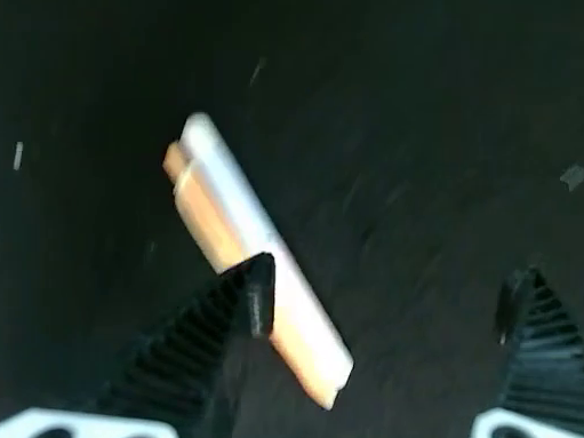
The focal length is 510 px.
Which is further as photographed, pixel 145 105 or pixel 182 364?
pixel 145 105

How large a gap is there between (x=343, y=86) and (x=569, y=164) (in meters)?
0.118

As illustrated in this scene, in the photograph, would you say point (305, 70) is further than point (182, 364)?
Yes

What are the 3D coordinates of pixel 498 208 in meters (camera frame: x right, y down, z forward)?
(0.102, -0.005, 0.251)

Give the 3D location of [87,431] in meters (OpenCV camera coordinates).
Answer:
(-0.028, 0.029, 0.074)

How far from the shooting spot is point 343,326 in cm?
26.1

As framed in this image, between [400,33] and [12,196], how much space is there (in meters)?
0.186

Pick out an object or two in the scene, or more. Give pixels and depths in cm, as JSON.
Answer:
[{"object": "pens", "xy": [237, 215], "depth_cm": 24.0}]

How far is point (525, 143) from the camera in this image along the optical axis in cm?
24.3

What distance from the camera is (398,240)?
251 mm

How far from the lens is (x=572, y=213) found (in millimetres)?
254

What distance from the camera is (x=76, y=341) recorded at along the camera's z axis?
0.825 feet

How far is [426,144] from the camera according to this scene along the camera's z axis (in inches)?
9.43

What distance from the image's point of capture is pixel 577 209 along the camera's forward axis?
0.833ft

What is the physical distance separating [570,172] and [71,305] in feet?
0.812

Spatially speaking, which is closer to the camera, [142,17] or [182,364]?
[182,364]

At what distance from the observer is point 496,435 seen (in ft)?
0.245

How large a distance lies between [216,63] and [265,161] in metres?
0.048
